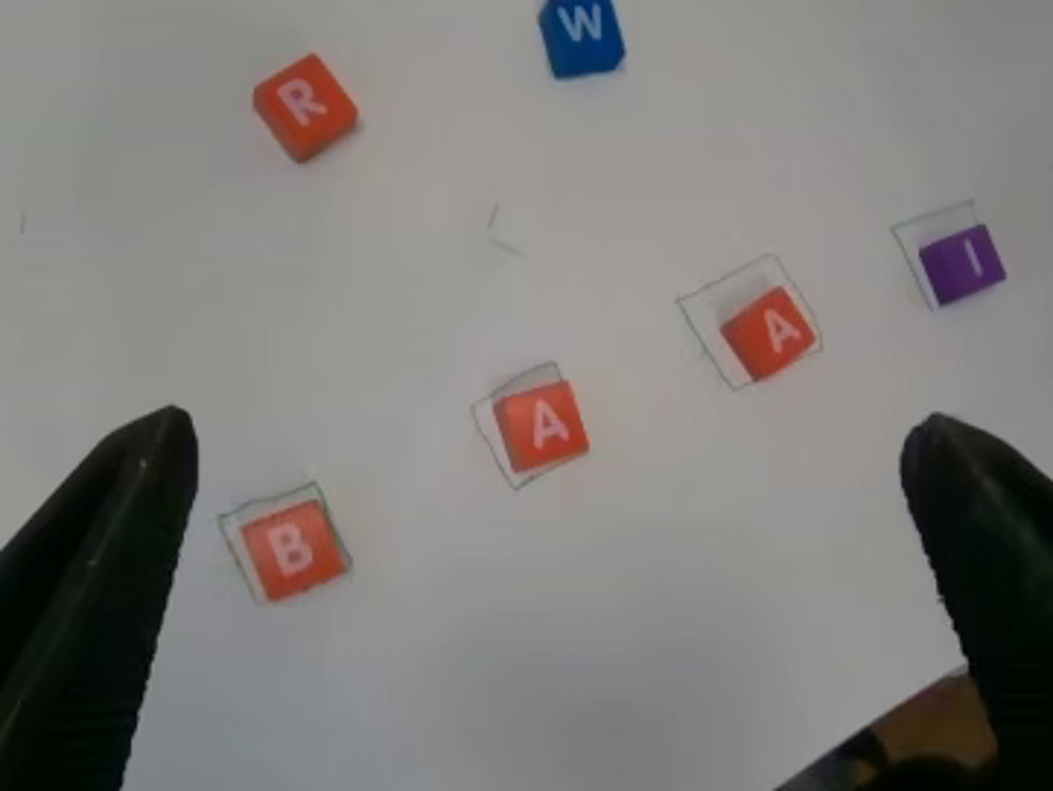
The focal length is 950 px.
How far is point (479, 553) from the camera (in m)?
0.380
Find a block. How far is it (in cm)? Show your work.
Location: (307, 112)
Edge pixels: (281, 70), (328, 141)
Span in pixels = √((328 - 281)² + (141 - 70)²) = 85 px
Physical span ≈ 3.2 cm
Distance = focal length · physical span / span in pixels = 950 · 3.2 / 85 = 35.8 cm
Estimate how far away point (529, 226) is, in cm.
40.2
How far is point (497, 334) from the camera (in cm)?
39.3
